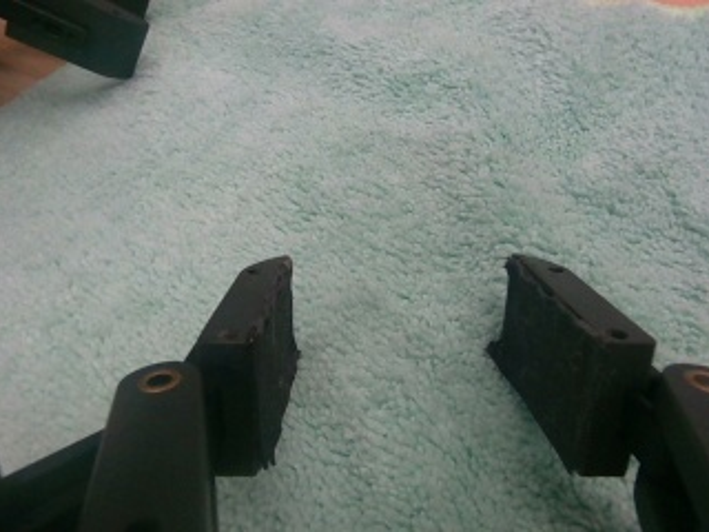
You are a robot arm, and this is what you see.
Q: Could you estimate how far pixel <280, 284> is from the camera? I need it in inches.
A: About 3 inches
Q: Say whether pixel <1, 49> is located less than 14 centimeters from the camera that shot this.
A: No
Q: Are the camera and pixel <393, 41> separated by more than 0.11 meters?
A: Yes
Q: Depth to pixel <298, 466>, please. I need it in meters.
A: About 0.08 meters
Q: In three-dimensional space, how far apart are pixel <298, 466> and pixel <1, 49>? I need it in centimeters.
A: About 24 centimeters
